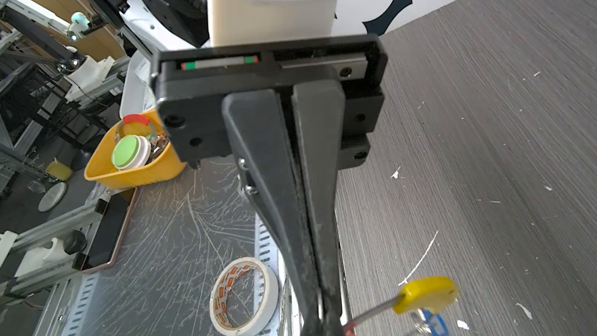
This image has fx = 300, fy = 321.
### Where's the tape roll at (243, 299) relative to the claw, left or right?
Confirmed: left.

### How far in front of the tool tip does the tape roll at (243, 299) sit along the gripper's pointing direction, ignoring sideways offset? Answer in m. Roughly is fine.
Roughly 0.22 meters ahead of the tips.

